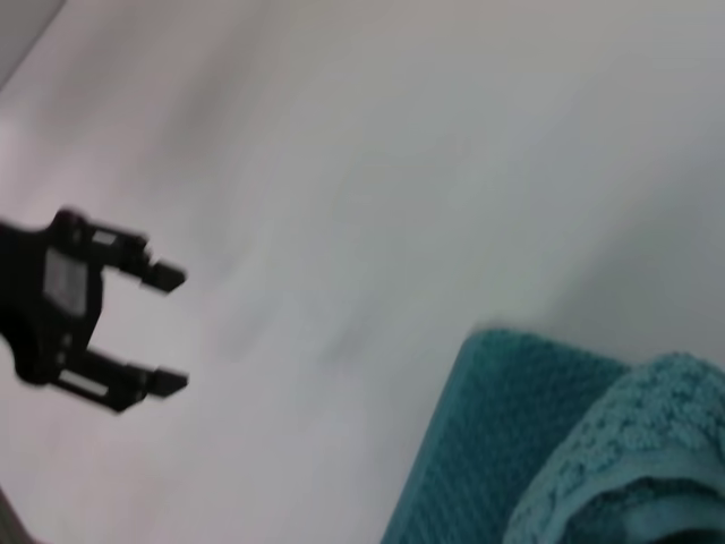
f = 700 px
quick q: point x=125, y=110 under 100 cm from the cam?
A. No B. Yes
B
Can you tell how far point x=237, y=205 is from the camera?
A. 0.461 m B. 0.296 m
A
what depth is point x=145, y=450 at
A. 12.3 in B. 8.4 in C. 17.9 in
C
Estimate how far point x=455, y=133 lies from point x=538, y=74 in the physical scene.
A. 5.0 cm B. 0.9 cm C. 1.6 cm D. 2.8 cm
A
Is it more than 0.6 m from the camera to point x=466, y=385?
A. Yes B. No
B
